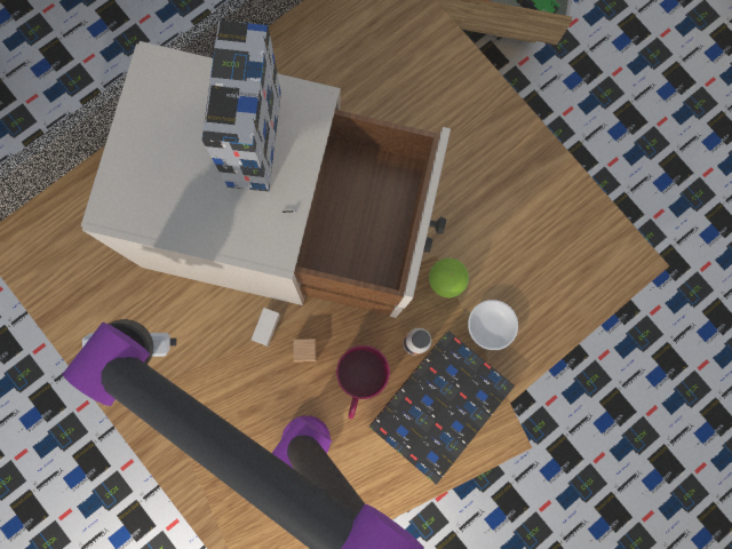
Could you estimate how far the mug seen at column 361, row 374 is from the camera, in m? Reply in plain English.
The camera sees the mug seen at column 361, row 374 at a depth of 1.29m.

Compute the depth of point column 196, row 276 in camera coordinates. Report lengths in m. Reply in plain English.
Looking through the camera, point column 196, row 276 is about 1.25m away.

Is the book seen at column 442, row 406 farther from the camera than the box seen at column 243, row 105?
yes

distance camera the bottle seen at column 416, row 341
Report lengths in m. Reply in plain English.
The camera is separated from the bottle seen at column 416, row 341 by 1.20m.

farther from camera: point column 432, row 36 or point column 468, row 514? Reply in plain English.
For point column 432, row 36 versus point column 468, row 514, the deeper object is point column 468, row 514.

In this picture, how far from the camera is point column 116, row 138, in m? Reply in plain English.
Point column 116, row 138 has a depth from the camera of 1.03m.

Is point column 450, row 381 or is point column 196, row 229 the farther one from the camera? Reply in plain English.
Of point column 450, row 381 and point column 196, row 229, the one farther from the camera is point column 450, row 381.

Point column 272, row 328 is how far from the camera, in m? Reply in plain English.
The picture puts point column 272, row 328 at a depth of 1.27m.

